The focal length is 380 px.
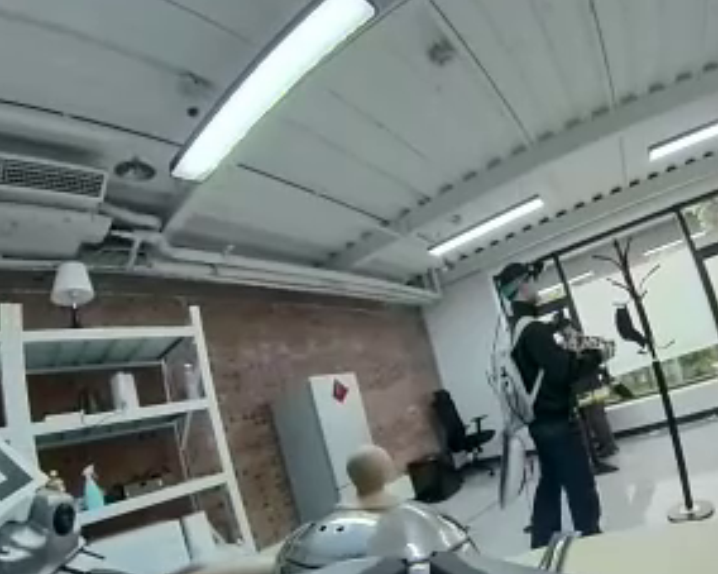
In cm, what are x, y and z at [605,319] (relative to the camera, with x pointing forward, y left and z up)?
(440.2, -324.0, -32.1)

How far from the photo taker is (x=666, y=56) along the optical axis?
6.924 ft

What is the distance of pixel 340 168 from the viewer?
2.972 m

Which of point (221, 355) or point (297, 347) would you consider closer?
point (221, 355)

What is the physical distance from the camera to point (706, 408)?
10.130 feet

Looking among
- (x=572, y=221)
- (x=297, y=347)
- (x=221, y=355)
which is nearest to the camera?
(x=221, y=355)

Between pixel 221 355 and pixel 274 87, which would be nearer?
pixel 274 87

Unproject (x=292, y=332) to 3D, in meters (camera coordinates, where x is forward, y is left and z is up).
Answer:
(3.738, 0.659, -0.432)

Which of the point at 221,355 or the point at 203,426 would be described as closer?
the point at 203,426

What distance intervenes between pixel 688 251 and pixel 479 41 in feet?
12.889

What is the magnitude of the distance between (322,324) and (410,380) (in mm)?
1493

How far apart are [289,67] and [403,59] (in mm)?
862

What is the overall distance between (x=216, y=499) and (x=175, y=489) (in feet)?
2.462

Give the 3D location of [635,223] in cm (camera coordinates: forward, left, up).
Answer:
(411.4, -341.0, 95.4)

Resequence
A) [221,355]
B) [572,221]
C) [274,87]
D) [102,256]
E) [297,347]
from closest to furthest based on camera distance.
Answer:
1. [274,87]
2. [102,256]
3. [221,355]
4. [297,347]
5. [572,221]

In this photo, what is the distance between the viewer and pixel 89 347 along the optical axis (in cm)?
194.7

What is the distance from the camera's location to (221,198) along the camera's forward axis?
9.639ft

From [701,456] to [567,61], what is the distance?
10.671 feet

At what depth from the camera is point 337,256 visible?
4.370m

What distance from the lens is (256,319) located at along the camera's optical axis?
3493 mm

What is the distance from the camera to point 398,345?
16.061ft

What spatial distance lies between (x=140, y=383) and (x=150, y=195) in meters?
1.285

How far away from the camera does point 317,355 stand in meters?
3.836
